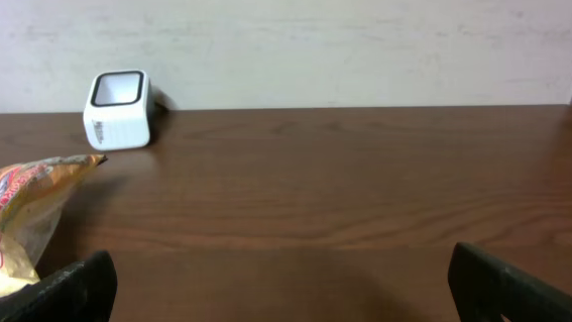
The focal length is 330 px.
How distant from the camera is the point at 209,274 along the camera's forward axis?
0.295m

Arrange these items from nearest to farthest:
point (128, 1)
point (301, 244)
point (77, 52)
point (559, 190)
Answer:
point (301, 244) < point (559, 190) < point (128, 1) < point (77, 52)

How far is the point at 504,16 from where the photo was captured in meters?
0.538

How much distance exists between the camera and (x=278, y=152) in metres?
0.477

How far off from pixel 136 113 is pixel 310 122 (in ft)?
0.903

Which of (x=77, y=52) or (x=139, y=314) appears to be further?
(x=77, y=52)

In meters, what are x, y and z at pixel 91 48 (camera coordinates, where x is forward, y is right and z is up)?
(0.542, -0.332, 0.191)

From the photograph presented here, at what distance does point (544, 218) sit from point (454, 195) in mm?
88

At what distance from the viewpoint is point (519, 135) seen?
0.521 m

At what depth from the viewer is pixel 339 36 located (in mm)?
546

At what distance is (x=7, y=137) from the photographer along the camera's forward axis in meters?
0.523

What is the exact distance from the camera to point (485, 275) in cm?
8.0

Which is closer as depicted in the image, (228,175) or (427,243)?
(427,243)

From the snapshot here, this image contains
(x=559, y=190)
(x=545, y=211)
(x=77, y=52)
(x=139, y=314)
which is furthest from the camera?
(x=77, y=52)

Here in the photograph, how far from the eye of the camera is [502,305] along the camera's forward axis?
7.5 centimetres

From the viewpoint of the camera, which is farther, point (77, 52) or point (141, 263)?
point (77, 52)

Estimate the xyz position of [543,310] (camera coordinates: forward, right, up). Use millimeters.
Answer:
(64, 49, -29)

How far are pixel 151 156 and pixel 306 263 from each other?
28.8cm

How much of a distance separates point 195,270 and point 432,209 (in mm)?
261

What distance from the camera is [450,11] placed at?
530 mm

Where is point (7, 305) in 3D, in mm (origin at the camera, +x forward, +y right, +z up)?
(65, -57, -29)

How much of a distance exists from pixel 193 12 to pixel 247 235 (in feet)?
1.247

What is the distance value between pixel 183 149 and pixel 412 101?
418 millimetres
